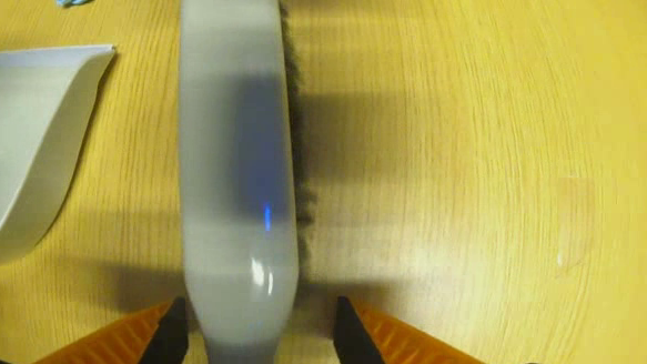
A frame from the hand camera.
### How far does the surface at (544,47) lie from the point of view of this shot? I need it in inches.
Approx. 7in.

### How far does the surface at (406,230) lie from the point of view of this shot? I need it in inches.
Approx. 6in.

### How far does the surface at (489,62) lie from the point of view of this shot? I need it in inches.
Approx. 7in.

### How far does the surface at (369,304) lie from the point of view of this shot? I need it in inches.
Approx. 6in.

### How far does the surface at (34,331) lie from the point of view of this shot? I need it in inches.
Approx. 6in.

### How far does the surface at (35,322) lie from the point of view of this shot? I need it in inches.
Approx. 6in.

